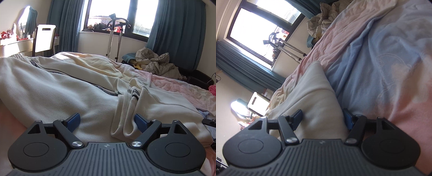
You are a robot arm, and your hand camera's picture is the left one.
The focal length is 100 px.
Q: How far is the white chair seen at column 44, row 38 from where the picture was taken?
A: roughly 93.3 cm
Q: Please tell me the depth of the pale wall seen at column 94, row 43 as seen from the camera.
A: roughly 156.9 cm
Q: Estimate how far from the lens pixel column 60, row 124 is.
A: roughly 8.8 cm
Q: I'd like the distance from the camera to pixel column 27, row 132.
A: roughly 6.2 cm
Q: Need to know how much deeper pixel column 50, row 16 is than pixel column 98, row 113.
A: roughly 111.0 cm
Q: Could you estimate how far pixel column 42, row 37 is from the camera?
A: roughly 88.1 cm
Q: Q: distance between the pale wall seen at column 94, row 43 and the white chair seen at column 44, row 38?
A: roughly 85.3 cm
